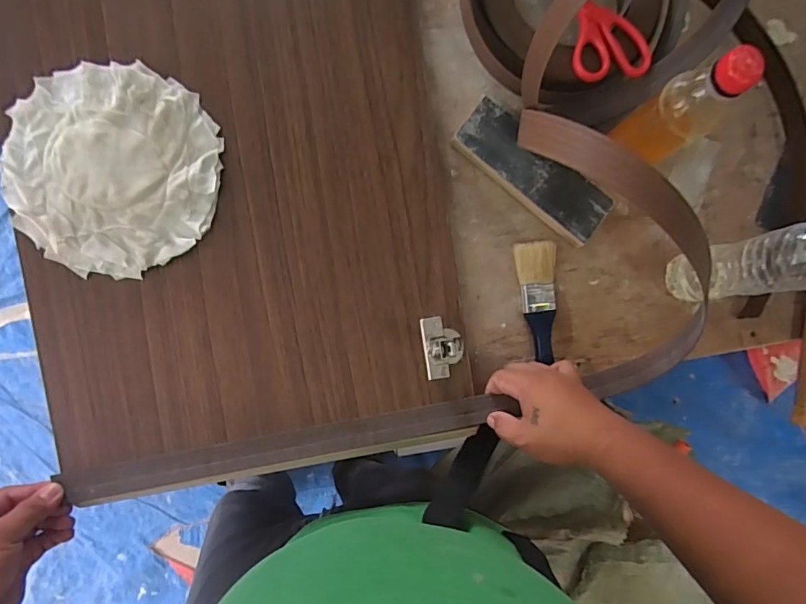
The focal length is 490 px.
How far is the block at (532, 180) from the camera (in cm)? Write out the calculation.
Edge pixels: (468, 117), (599, 226)
Real size: about 17.8 cm
Apparent size = sqrt((599 - 468)^2 + (226 - 117)^2) = 170 px
Distance = focal length * real size / apparent size = 490 * 17.8 / 170 = 51.3 cm
